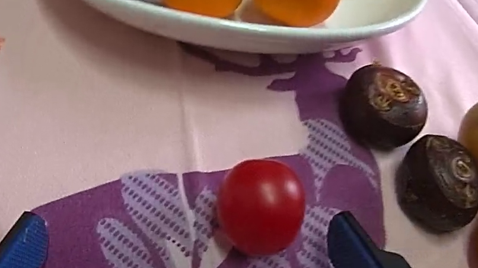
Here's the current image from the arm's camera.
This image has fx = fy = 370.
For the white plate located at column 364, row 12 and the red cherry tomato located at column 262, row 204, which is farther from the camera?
The white plate.
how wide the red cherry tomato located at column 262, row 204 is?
28 millimeters.
